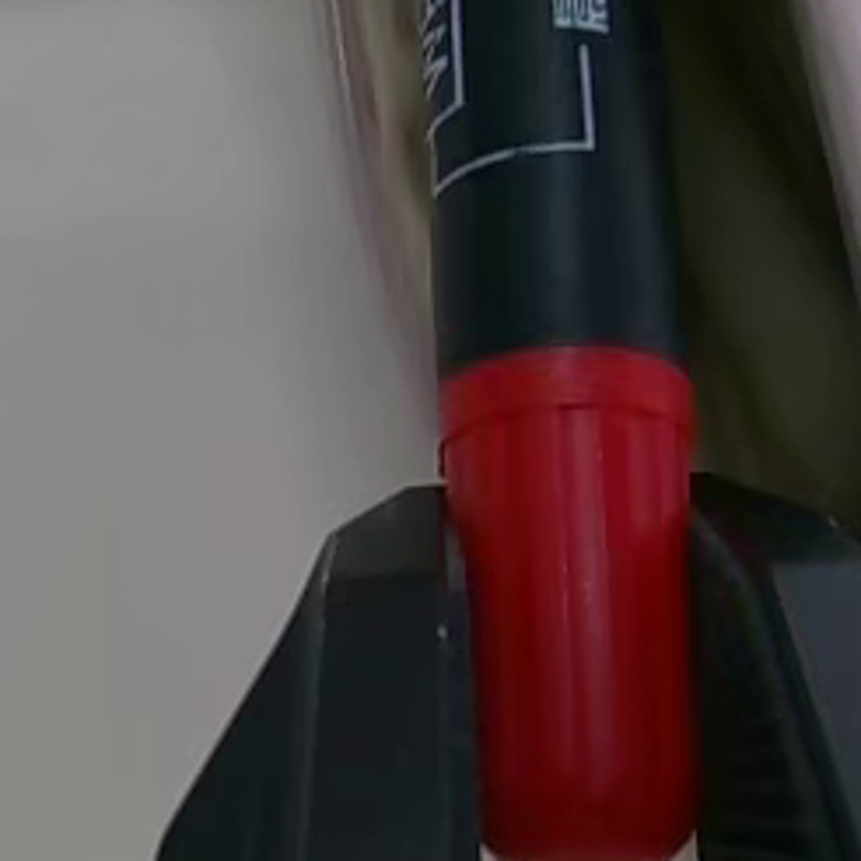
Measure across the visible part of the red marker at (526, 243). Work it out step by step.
True span ≈ 1.7 cm
Endpoints: (432, 249), (673, 234)
Apparent span = √((673 − 432)² + (249 − 234)²) = 241 px
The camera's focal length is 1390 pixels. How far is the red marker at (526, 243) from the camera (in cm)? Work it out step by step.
Distance from the camera = focal length × true span ÷ apparent span = 1390 × 1.7 ÷ 241 = 9.8 cm
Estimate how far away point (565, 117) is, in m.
0.098
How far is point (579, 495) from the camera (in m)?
0.089
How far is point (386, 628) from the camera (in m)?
0.077
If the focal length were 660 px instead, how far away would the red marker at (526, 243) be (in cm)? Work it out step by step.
Distance from the camera = focal length × true span ÷ apparent span = 660 × 1.7 ÷ 241 = 4.7 cm
